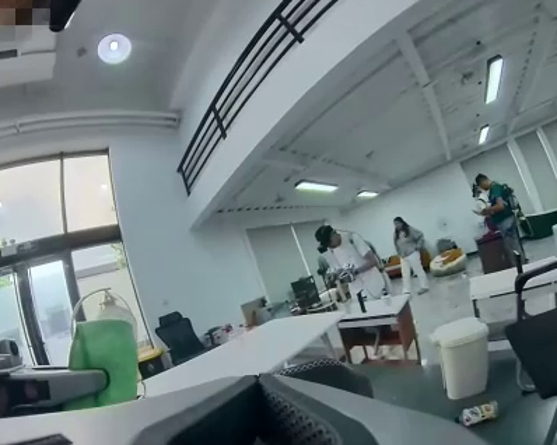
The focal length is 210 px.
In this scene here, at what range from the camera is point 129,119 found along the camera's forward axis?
3.455 meters

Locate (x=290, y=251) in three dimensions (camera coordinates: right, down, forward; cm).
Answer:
(30.0, 70.1, 523.0)

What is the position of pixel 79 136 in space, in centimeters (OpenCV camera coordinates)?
(-350.2, -178.3, 290.4)

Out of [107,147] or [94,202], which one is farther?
[107,147]

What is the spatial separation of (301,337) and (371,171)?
4862 millimetres

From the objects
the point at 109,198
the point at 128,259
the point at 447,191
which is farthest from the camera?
the point at 447,191

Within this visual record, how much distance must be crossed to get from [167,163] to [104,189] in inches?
52.08

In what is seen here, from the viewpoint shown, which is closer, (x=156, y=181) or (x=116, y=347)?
(x=116, y=347)

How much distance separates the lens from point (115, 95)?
303.1 centimetres

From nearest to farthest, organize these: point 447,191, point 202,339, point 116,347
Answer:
point 116,347 → point 202,339 → point 447,191

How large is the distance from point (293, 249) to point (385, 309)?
12.446ft

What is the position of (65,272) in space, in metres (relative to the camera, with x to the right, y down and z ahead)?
(-3.335, 0.597, 2.323)

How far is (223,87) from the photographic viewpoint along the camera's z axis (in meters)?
2.806

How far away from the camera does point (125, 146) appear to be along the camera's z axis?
141.66 inches

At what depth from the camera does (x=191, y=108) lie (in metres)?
3.753

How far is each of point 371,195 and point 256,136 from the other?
4.515 m

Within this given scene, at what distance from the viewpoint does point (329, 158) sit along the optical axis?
3.756 meters

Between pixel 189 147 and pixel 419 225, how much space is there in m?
6.017

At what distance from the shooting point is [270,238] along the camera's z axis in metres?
4.985

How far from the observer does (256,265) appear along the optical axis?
4.402m

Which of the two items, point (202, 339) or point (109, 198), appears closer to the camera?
point (202, 339)

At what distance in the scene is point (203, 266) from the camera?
364.6 centimetres

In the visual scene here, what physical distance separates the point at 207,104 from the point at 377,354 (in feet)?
13.503
